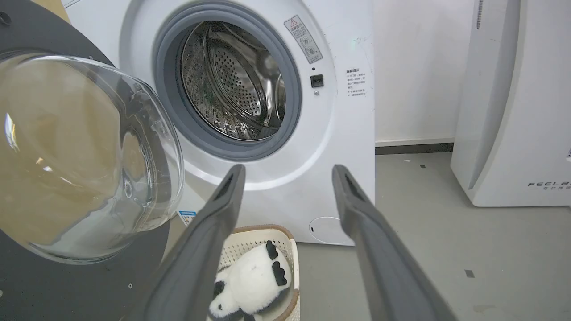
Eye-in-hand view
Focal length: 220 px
**Question:** How far is the basket near (x=292, y=250) from the panda plush near (x=250, y=281), in centimetres? Answer in a sentence.
**Answer:** The real-world distance between the basket near (x=292, y=250) and the panda plush near (x=250, y=281) is approximately 12.1cm.

**Question:** How far does the camera sit from the basket near (x=292, y=250), in centimetres? Answer in a sentence.
**Answer:** Relative to the camera, the basket near (x=292, y=250) sits at a depth of 48.3cm.

**Question:** Guess how far the panda plush near (x=250, y=281) is from the lens. Measure in centimetres. Answer in a sentence.
**Answer:** From where the picture was taken, the panda plush near (x=250, y=281) is about 49.0cm away.

**Question:** Which one is farther, camera-wise: the surface at (x=379, y=229) or the surface at (x=450, y=105)? Answer in a sentence.
**Answer:** Given the surface at (x=379, y=229) and the surface at (x=450, y=105), the farther one from the lens is the surface at (x=450, y=105).

**Question:** Camera-to-surface at (x=400, y=155) range, in centimetres? Answer in a sentence.
**Answer:** Judging by eye, the surface at (x=400, y=155) is 97.2cm from the camera.

**Question:** When you look at this picture and think about how far things are from the camera, which would you say is nearer, the surface at (x=321, y=235) or the surface at (x=288, y=37)? Answer in a sentence.
**Answer:** Depth-wise, of the surface at (x=321, y=235) and the surface at (x=288, y=37), the nearer is the surface at (x=288, y=37).

**Question:** Checking: how far is the surface at (x=481, y=116) from my camera right now, in centimetres? Answer in a sentence.
**Answer:** Looking through the camera, the surface at (x=481, y=116) is about 56.4cm away.

